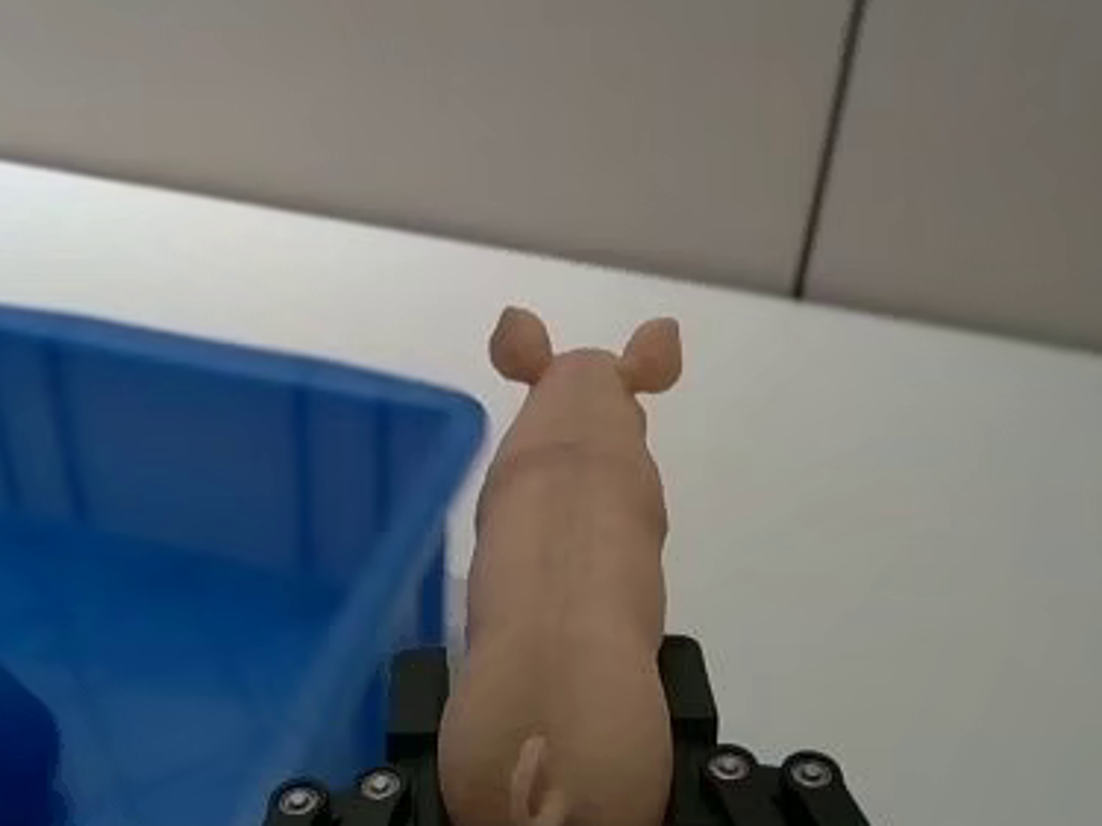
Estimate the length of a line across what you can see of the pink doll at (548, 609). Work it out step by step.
Physical size ≈ 2.8 cm
Endpoints: (467, 603), (663, 619)
Apparent size = √((663 − 467)² + (619 − 603)²) = 197 px
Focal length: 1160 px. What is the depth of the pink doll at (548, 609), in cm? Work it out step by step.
Depth = focal length × physical size / apparent size = 1160 × 2.8 / 197 = 16.5 cm
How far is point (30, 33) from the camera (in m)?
0.56
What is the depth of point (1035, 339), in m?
0.52
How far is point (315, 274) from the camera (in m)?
0.51
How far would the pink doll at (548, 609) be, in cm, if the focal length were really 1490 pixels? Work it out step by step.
Depth = focal length × physical size / apparent size = 1490 × 2.8 / 197 = 21.2 cm
